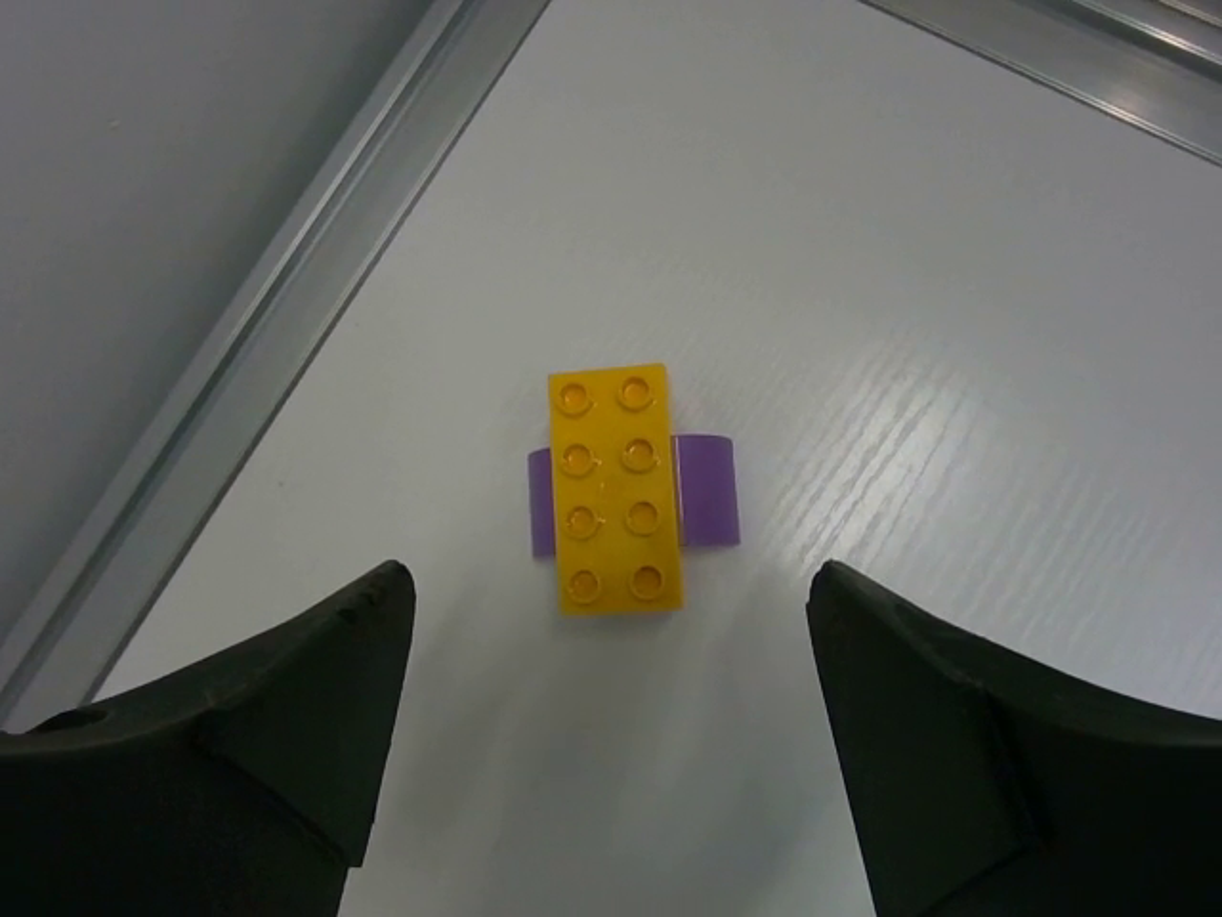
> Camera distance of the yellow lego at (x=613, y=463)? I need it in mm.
194mm
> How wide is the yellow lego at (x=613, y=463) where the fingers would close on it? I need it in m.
0.031m
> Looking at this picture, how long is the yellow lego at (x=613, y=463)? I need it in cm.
6.2cm
